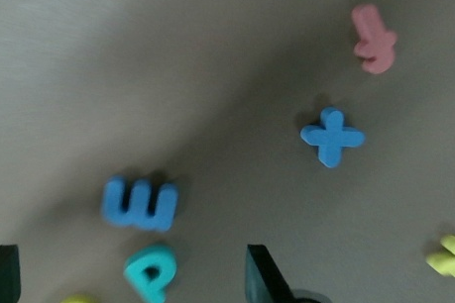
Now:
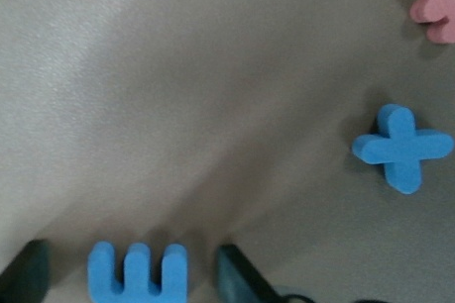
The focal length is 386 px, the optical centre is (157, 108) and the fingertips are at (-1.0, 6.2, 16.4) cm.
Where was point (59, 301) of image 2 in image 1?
[77, 217]
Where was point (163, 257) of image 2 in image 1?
[159, 191]
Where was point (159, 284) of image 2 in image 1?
[153, 210]
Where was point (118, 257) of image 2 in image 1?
[127, 187]
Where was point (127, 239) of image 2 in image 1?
[135, 173]
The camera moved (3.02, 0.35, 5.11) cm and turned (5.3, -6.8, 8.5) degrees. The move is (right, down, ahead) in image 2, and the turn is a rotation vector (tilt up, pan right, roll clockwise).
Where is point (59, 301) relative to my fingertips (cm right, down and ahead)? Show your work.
Match in image 1: (77, 217)
Lens distortion: small
Corrected for the turn = (77, 217) rotated by (-5.3, 6.8, -8.5) degrees = (142, 262)
Shift in x = 142 − 59 = 83 px
Pixels from centre = 142 − 157 = -15 px
Depth = (focal length × move right − pixels from centre × move ahead) ÷ shift = (386 × 3.02 − (-15) × 5.11) ÷ 83 = (1165.72 − (-76.65)) ÷ 83 = 1242.37 ÷ 83 = 15.0 cm
Right of the camera ≈ -3.9 cm
Down from the camera ≈ 7.6 cm
Offset = (right, down, depth) − fingertips = (-3.9, 7.6, 15.0) − (-1.0, 6.2, 16.4) = (-2.9, 1.4, -1.4) cm
Between the fingers? maybe
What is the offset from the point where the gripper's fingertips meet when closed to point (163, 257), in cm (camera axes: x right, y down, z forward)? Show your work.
Match in image 1: (159, 191)
Lens distortion: small
Corrected for the turn = (159, 191) rotated by (-5.3, 6.8, -8.5) degrees = (221, 225)
Shift in x = 221 − 163 = 58 px
Pixels from centre = 221 − 157 = 64 px
Depth = (focal length × move right − pixels from centre × move ahead) ÷ shift = (386 × 3.02 − 64 × 5.11) ÷ 58 = (1165.72 − 327.04) ÷ 58 = 838.68 ÷ 58 = 14.5 cm
Right of the camera = (x − centre x) × depth ÷ focal length = (163 − 157) × 14.5 ÷ 386 = 0.2 cm
Down from the camera = (y − centre y) × depth ÷ focal length = (257 − 108) × 14.5 ÷ 386 = 5.6 cm
Offset = (right, down, depth) − fingertips = (0.2, 5.6, 14.5) − (-1.0, 6.2, 16.4) = (1.2, -0.6, -1.9) cm
Between the fingers? yes
